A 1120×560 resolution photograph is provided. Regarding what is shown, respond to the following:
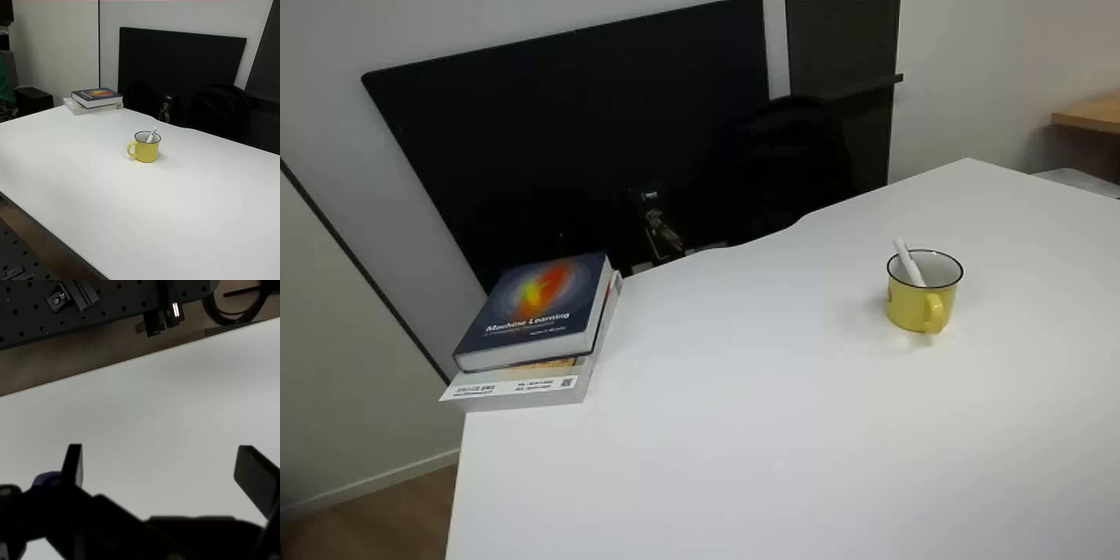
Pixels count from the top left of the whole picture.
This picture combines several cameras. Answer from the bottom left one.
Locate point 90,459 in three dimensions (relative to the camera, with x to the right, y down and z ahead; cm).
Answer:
(-10.0, 7.9, 55.9)

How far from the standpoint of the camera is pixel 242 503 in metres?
0.66

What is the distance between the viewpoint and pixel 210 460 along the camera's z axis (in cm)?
61.4

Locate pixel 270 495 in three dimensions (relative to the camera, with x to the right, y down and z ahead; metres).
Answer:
(0.058, 0.034, 0.135)

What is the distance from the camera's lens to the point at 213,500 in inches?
25.22

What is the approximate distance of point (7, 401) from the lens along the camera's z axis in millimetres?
499

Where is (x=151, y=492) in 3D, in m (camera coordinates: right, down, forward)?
(0.023, 0.153, 0.606)

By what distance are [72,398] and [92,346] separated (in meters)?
0.83

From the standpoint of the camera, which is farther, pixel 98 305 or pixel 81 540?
pixel 98 305

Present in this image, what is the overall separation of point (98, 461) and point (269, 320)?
42.1 cm

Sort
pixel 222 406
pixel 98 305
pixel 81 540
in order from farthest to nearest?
1. pixel 222 406
2. pixel 98 305
3. pixel 81 540

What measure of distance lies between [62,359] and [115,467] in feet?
2.79

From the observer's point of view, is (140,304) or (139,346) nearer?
(140,304)

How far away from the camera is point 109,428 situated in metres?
0.55

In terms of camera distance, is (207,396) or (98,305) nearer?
(98,305)

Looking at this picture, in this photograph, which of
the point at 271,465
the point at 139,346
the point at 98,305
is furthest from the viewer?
the point at 139,346

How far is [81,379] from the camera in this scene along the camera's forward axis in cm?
51.8

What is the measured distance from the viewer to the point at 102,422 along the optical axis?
0.55m

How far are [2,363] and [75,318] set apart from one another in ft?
3.22

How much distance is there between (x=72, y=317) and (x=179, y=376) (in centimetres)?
23.8

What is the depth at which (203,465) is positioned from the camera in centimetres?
61.4

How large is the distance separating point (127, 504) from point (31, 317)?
0.41 meters

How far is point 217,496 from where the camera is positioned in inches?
25.21
